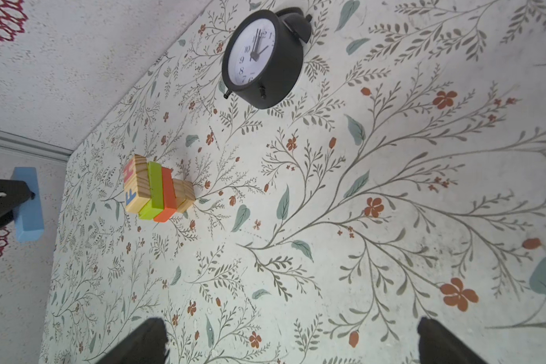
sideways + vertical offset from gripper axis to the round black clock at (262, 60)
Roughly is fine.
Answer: 1 inch left, 3 inches up
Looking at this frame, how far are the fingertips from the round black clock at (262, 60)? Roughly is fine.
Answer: about 10 inches
